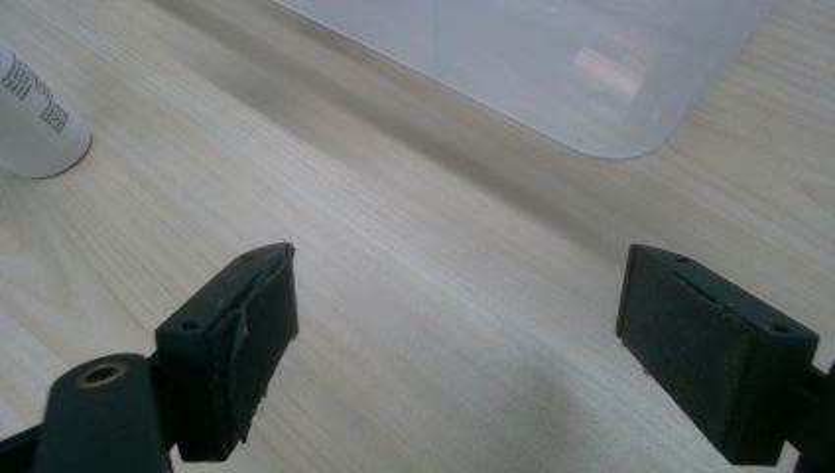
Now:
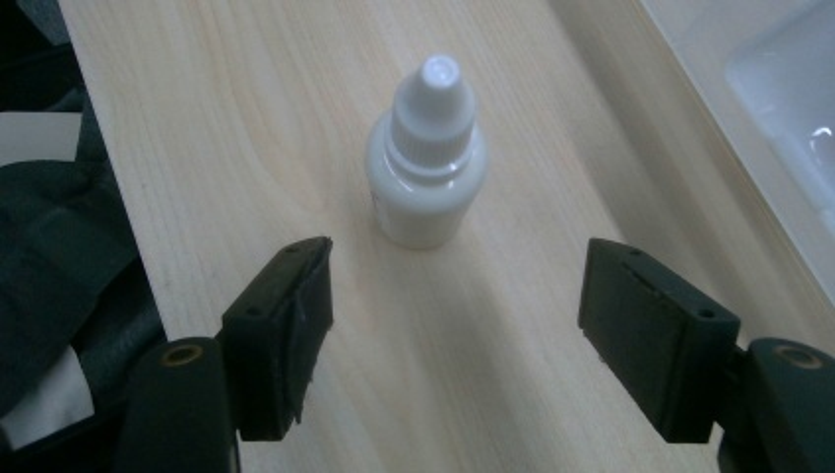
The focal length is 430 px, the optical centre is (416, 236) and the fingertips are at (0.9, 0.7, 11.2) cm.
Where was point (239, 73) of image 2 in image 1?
out of view
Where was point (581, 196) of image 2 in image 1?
[194, 87]
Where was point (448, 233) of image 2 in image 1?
[81, 152]
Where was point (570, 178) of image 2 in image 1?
[183, 83]
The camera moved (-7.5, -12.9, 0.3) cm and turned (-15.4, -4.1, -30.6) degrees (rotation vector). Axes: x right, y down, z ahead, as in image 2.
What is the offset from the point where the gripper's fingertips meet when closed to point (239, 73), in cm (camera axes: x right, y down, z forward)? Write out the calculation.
Same point in image 1: out of view, so can't triangulate
Depth by eye ≈ 15.9 cm
Right of the camera = (x − centre x) × depth ÷ focal length = (239 − 416) × 15.9 ÷ 430 = -6.5 cm
Down from the camera = (y − centre y) × depth ÷ focal length = (73 − 236) × 15.9 ÷ 430 = -6.0 cm
Offset = (right, down, depth) − fingertips = (-6.5, -6.0, 15.9) − (0.9, 0.7, 11.2) = (-7.4, -6.7, 4.7) cm
Between the fingers? no
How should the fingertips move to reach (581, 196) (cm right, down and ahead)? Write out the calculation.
Same point in image 1: (194, 87)
Lens distortion: small
Corrected for the turn = (194, 87) rotated by (15.4, 4.1, 30.6) degrees = (349, -153)
Shift in y = -153 − 196 = -349 px
Pixels from centre = -153 − 236 = -389 px
Depth = (focal length × move down − pixels from centre × move ahead) ÷ shift = (430 × (-12.9) − (-389) × 0.3) ÷ (-349) = (-5547 − (-116.7)) ÷ (-349) = -5430.3 ÷ (-349) = 15.6 cm
Right of the camera = (x − centre x) × depth ÷ focal length = (581 − 416) × 15.6 ÷ 430 = 6.0 cm
Down from the camera = (y − centre y) × depth ÷ focal length = (196 − 236) × 15.6 ÷ 430 = -1.5 cm
Offset = (right, down, depth) − fingertips = (6.0, -1.5, 15.6) − (0.9, 0.7, 11.2) = (5.1, -2.2, 4.4) cm
Between the fingers? no
